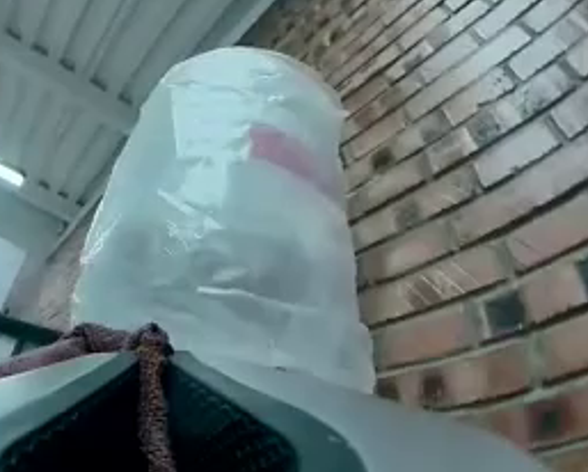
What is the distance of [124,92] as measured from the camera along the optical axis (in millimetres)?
2183

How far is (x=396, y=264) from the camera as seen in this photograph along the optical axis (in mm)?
528

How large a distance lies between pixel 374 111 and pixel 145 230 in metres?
0.573

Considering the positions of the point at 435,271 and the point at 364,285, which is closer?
the point at 435,271

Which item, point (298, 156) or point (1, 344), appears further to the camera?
point (1, 344)

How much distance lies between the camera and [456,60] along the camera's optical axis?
22.78 inches

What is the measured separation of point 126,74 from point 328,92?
2.194 meters

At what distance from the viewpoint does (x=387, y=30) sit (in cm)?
74.0

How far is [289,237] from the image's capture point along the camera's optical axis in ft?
0.858

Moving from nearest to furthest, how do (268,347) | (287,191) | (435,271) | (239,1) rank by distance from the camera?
(268,347) < (287,191) < (435,271) < (239,1)

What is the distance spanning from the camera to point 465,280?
17.79 inches

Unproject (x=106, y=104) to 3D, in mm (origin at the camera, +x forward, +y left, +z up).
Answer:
(2129, 1321, 964)

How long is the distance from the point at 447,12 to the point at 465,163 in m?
0.350

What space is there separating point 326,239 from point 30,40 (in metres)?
2.636

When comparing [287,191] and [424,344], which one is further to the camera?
[424,344]

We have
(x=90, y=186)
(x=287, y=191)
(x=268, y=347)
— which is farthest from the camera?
(x=90, y=186)

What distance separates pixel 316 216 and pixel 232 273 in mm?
93

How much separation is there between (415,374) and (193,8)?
82.92 inches

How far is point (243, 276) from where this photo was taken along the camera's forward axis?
0.757 feet

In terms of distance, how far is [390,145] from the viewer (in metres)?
0.626

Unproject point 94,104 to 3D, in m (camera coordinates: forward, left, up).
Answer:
(2.065, 1.383, 0.949)

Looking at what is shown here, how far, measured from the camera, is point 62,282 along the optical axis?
86.28 inches

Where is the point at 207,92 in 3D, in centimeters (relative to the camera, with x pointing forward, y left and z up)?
(32.9, 8.3, 14.7)
